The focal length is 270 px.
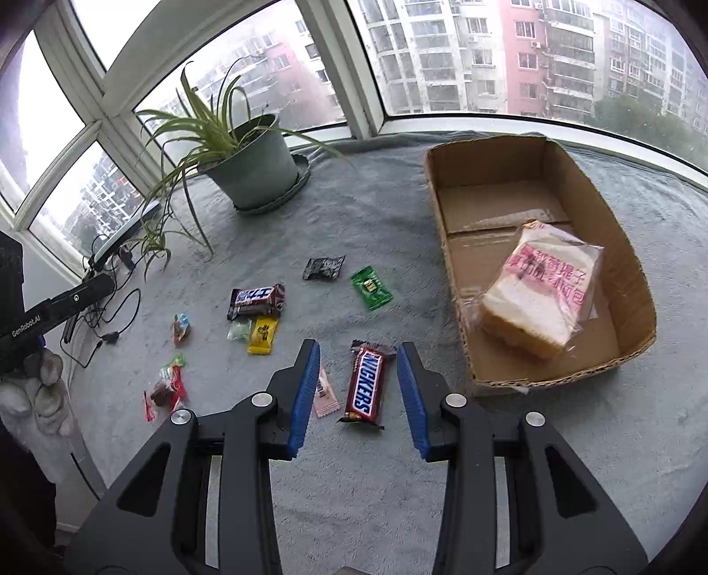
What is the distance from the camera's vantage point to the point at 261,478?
0.05m

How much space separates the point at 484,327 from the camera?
19.7cm

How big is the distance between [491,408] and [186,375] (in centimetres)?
34.5

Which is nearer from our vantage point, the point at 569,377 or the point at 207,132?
the point at 569,377

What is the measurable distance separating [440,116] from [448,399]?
0.46 meters

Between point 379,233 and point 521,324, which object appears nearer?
point 521,324

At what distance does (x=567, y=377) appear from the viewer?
0.12 meters

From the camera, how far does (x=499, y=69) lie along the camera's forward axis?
10.89 inches

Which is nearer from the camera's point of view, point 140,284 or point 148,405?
point 148,405

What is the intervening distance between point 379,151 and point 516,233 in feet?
0.86

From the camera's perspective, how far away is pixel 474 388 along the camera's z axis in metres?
0.16

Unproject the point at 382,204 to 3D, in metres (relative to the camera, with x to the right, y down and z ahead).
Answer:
(0.035, -0.096, 0.338)

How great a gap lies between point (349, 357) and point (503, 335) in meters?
0.14

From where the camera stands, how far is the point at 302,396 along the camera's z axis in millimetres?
82

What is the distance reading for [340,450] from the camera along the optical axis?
0.20 m

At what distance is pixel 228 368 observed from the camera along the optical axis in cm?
27.6

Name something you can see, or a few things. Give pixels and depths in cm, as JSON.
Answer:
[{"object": "grey cloth", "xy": [380, 212], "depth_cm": 33.0}]

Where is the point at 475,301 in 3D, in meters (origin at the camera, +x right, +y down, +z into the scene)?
(0.108, 0.020, 0.229)
